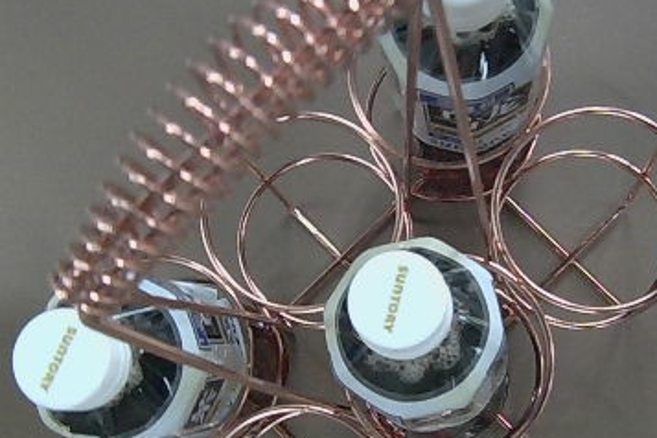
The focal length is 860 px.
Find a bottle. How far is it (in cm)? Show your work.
Position in the image: (414, 317)
Endpoints: (332, 360), (503, 326)
Size in pixels = √((503 - 332)² + (360 - 326)²) = 174 px
Real size ≈ 6.7 cm
Depth = focal length × real size / size in pixels = 860 × 6.7 / 174 = 33.1 cm
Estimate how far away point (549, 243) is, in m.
0.522
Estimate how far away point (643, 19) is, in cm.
53.5
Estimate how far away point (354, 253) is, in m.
0.545
